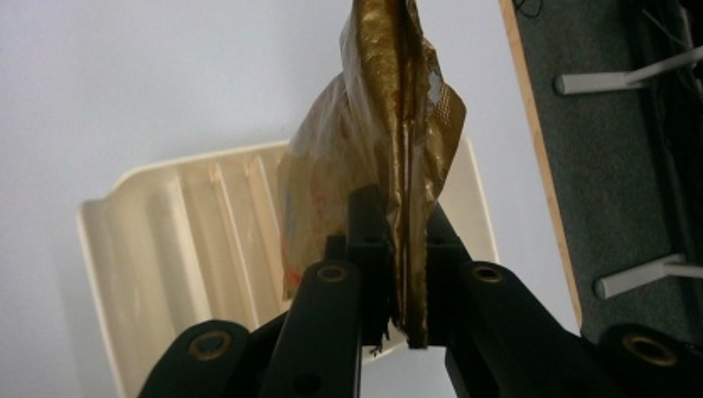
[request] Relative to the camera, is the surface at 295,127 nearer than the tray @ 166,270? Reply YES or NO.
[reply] NO
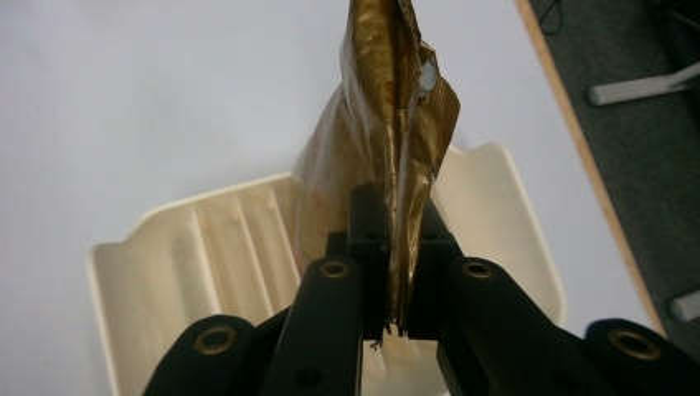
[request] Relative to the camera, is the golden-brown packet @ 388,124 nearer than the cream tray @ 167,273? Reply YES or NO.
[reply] YES
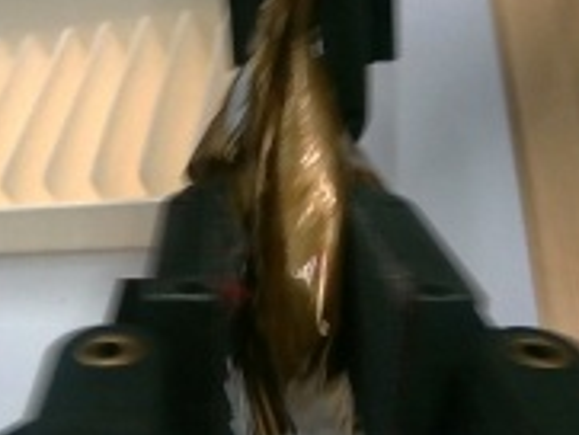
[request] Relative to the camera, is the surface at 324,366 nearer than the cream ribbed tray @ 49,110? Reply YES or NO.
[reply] YES
